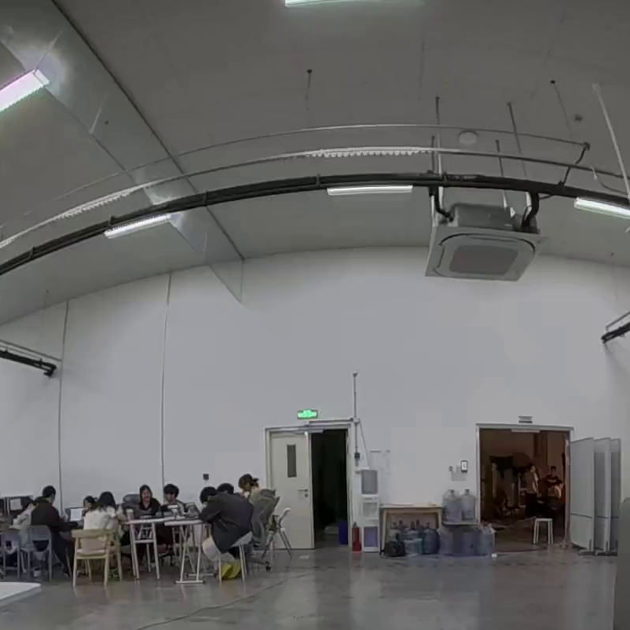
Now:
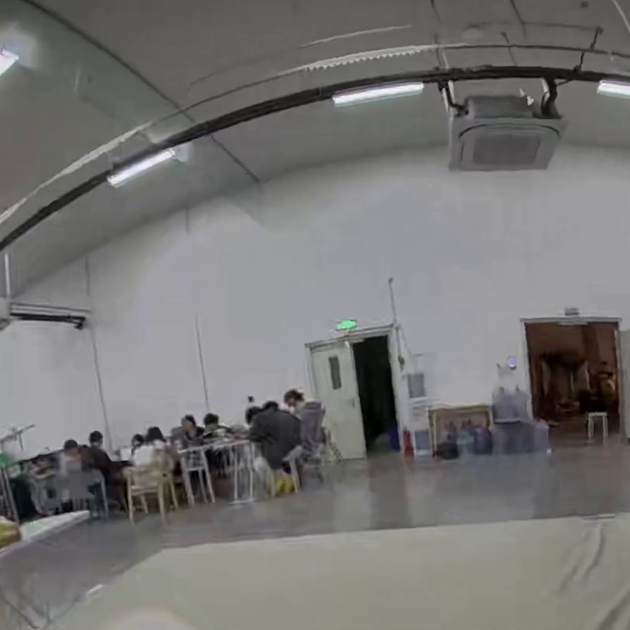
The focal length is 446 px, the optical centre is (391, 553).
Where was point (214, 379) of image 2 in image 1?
[171, 449]
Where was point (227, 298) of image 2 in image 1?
[196, 372]
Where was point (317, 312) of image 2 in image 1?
[281, 397]
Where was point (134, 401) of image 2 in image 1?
[90, 458]
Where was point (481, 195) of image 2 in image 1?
[452, 299]
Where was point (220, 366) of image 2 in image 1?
[179, 437]
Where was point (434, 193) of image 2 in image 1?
[407, 293]
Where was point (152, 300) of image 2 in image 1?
[123, 361]
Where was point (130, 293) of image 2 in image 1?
[104, 350]
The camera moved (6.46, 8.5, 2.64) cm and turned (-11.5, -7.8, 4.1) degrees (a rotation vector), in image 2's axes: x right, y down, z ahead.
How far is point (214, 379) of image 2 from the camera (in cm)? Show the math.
Match in image 1: (171, 449)
Lens distortion: too large to triangulate
Depth by eye ≈ 663.6 cm
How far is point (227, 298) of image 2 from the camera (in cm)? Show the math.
Match in image 1: (196, 372)
Lens distortion: too large to triangulate
Depth by eye ≈ 617.1 cm
